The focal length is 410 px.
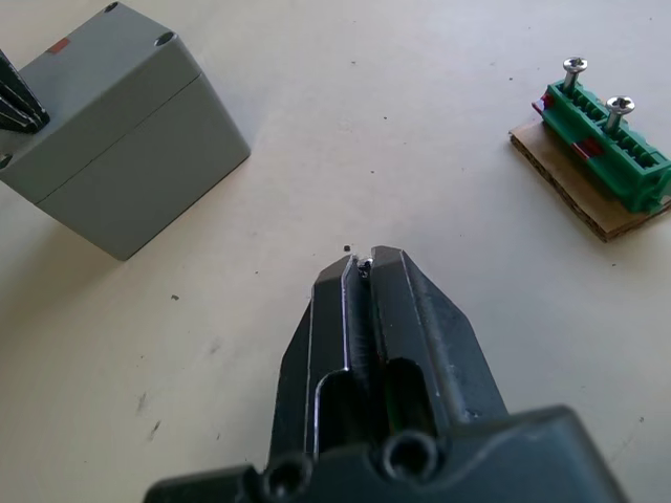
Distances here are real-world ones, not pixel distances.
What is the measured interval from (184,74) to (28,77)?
0.207 feet

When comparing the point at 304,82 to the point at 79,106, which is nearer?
the point at 79,106

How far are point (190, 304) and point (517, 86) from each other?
0.516ft

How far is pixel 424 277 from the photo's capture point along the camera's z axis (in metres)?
0.09

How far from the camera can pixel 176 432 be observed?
0.13 m

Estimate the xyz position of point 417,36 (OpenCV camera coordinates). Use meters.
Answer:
(0.040, -0.103, 0.198)

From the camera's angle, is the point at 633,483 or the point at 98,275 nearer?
the point at 633,483

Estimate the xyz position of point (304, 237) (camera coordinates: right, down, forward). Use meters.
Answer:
(-0.011, -0.004, 0.151)

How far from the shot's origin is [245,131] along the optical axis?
185mm

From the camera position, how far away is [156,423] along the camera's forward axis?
133 mm

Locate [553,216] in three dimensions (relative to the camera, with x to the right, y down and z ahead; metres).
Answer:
(0.070, -0.011, 0.131)

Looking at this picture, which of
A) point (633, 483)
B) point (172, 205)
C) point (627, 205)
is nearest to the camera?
point (633, 483)

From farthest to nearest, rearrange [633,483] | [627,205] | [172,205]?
[172,205], [627,205], [633,483]

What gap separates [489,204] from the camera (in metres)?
0.14

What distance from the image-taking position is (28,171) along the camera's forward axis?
5.11 inches

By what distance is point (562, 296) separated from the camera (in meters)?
0.11

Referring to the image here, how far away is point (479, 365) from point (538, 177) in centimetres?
9.8

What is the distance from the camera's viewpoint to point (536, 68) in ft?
0.56

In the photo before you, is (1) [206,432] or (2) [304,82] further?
(2) [304,82]

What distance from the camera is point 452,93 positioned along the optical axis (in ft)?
0.56

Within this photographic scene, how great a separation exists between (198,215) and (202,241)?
0.01 m

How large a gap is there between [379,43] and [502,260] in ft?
0.43
